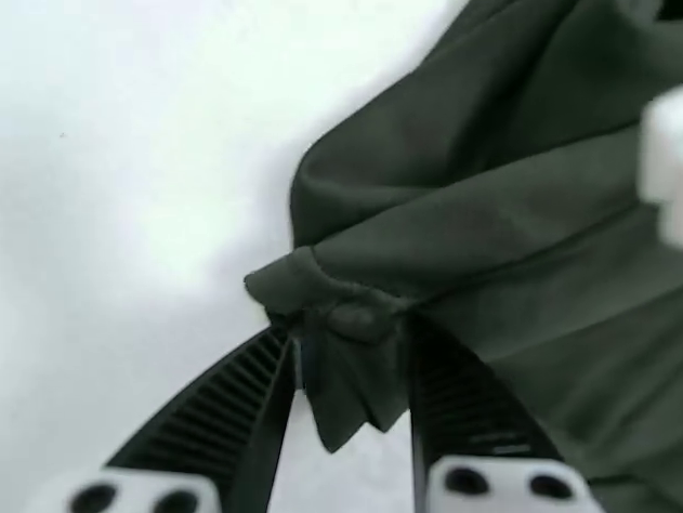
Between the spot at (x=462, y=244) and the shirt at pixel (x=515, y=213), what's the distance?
I'd say 1.5 cm.
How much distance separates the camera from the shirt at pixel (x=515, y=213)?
It's about 12.2 cm away.
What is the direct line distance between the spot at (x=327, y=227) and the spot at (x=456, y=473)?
I'd say 7.5 cm.
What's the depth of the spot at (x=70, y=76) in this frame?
About 14.1 cm.
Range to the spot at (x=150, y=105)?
About 14.1 cm from the camera.
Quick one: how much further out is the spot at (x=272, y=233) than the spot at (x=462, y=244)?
Something like 2.3 cm.
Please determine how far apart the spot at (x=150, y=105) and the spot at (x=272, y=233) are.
The distance is about 5.0 cm.
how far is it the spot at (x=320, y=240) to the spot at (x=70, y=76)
About 8.7 cm, straight-line.
